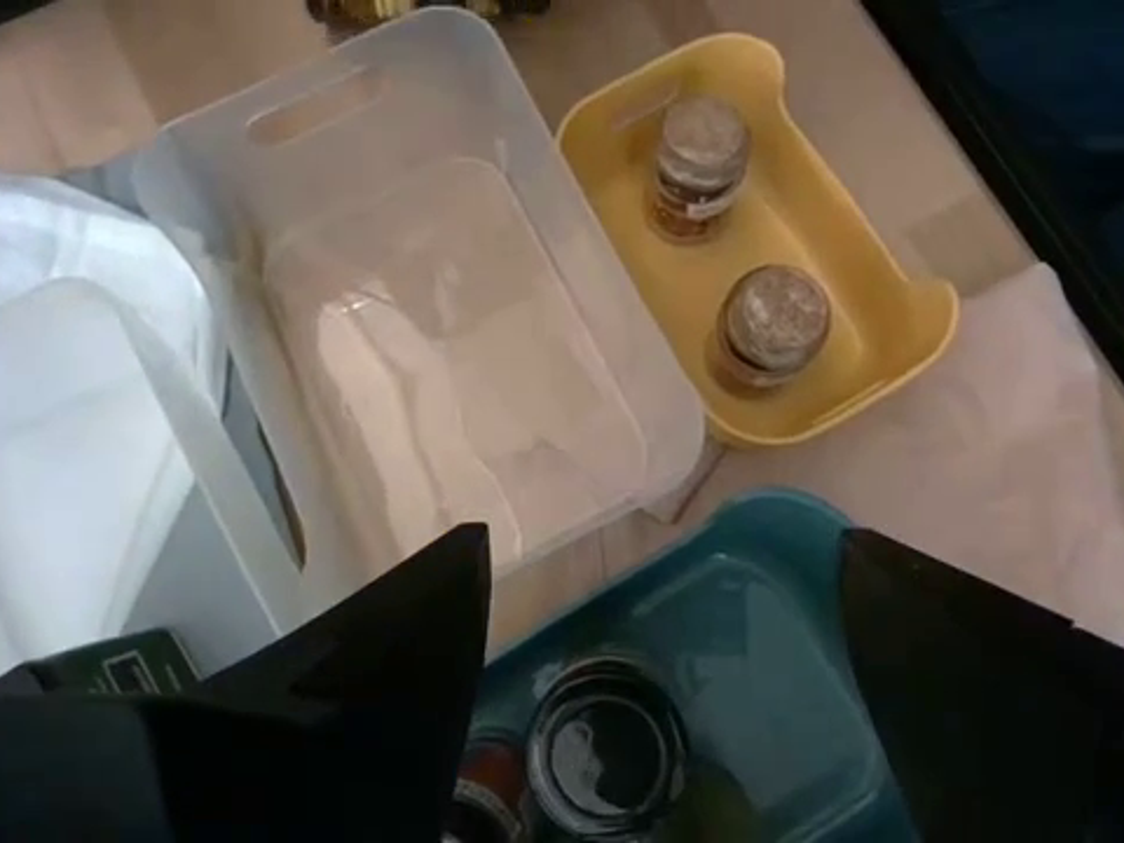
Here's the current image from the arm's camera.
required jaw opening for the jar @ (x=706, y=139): 3 centimetres
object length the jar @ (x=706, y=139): 6 centimetres
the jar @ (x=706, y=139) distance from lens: 28 centimetres
